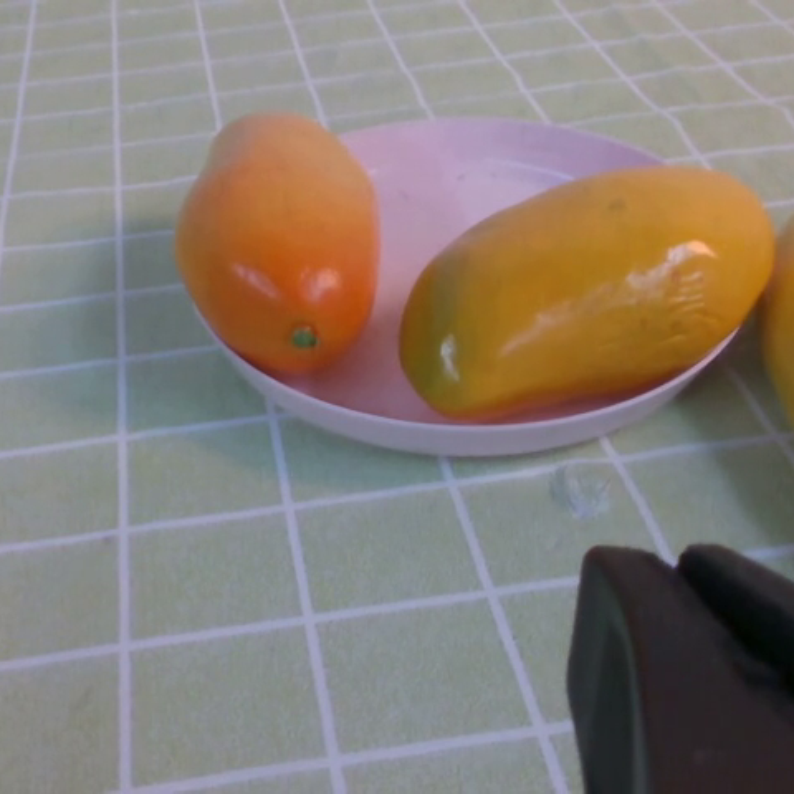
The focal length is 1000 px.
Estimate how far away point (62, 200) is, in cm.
42.7
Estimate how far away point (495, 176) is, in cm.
40.1
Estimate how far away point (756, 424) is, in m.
0.294
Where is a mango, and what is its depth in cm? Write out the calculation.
Location: (596, 288)
Endpoints: (401, 333), (772, 246)
Apparent size = sqrt((772 - 401)^2 + (333 - 246)^2) = 381 px
Real size: about 10.9 cm
Depth = focal length * real size / apparent size = 1000 * 10.9 / 381 = 28.6 cm
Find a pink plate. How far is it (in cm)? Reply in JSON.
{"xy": [449, 172], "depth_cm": 40.5}
